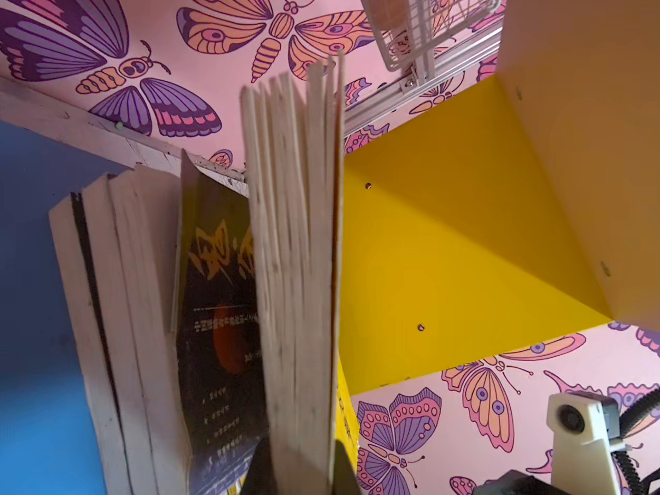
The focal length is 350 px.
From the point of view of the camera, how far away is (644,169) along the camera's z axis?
0.553ft

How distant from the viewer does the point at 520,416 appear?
2.148 feet

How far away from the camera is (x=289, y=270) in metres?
0.08

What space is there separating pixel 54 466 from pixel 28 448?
1.3 cm

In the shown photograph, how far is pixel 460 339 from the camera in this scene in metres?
0.30

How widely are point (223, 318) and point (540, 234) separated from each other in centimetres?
24.7

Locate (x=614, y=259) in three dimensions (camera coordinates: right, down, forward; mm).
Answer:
(171, 7, 232)

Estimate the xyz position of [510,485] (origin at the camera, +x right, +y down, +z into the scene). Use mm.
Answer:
(146, 183, 299)

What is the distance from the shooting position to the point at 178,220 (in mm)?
160

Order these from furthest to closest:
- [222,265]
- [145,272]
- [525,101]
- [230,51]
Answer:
[230,51], [525,101], [222,265], [145,272]

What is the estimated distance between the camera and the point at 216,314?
0.587 ft

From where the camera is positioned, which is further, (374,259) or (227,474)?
(374,259)

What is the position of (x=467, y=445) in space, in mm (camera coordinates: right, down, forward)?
(253, 347, 677)

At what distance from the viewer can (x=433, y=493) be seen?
69.1 centimetres

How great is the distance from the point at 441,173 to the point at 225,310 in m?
0.22

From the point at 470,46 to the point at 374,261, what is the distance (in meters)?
0.52

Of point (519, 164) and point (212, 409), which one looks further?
point (519, 164)

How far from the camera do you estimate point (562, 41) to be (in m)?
0.19

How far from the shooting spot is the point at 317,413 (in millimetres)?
80

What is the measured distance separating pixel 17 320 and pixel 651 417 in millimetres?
823

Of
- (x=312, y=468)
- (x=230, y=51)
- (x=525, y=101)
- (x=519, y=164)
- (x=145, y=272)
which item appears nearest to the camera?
(x=312, y=468)

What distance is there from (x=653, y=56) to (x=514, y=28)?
12.2 cm
